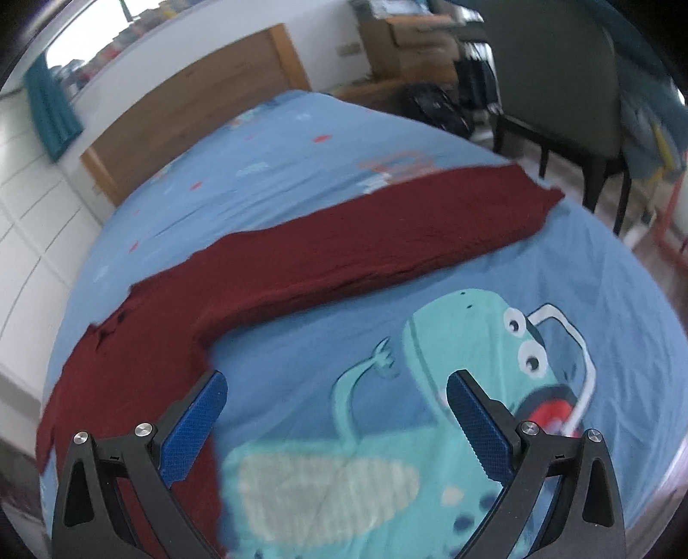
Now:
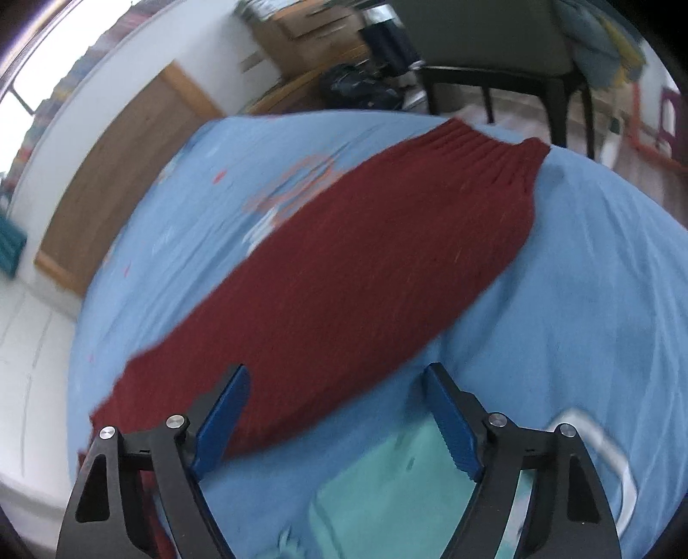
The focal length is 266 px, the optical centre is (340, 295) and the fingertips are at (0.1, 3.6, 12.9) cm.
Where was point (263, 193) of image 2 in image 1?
[376, 162]
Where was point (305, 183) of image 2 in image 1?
[411, 166]
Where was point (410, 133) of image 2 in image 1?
[487, 162]
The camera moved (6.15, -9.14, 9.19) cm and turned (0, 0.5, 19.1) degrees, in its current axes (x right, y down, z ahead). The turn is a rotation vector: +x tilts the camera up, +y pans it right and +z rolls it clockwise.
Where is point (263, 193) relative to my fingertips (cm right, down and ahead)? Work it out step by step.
In image 1: (376, 162)
Lens distortion: too large to triangulate
Depth by eye ≈ 25.4 cm
Right of the camera ≈ -8.1 cm
Down from the camera ≈ -10.6 cm
Offset = (right, down, depth) − fingertips = (-8.1, -10.6, 25.4) − (0.1, 3.6, 12.9) = (-8.2, -14.2, 12.5) cm
Between the fingers? no
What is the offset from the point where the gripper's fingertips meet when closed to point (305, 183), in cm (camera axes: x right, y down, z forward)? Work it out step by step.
In image 1: (411, 166)
Lens distortion: too large to triangulate
Depth by eye ≈ 22.0 cm
Right of the camera ≈ -3.2 cm
Down from the camera ≈ -10.0 cm
Offset = (right, down, depth) − fingertips = (-3.2, -10.0, 22.0) − (0.1, 3.6, 12.9) = (-3.3, -13.6, 9.1) cm
Between the fingers? no
